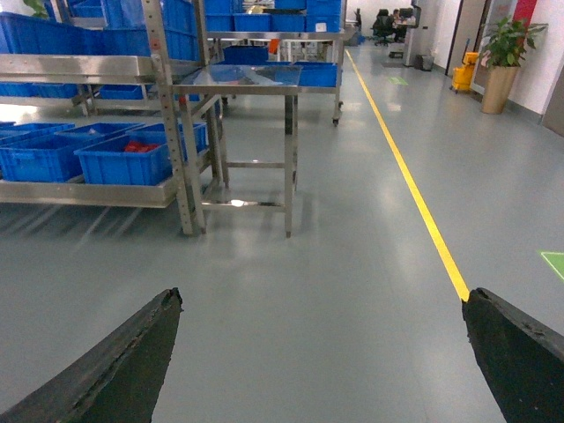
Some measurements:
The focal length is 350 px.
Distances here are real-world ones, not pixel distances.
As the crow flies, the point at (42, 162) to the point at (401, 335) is 5.8ft.
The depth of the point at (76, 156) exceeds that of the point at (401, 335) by 1.4ft.
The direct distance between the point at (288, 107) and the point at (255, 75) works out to 1.2ft.
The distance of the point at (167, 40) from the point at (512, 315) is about 6.5ft.
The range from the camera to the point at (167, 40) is 5.7ft.
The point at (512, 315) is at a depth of 0.3ft.
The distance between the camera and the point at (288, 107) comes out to 5.1ft.
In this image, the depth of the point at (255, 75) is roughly 5.8ft.
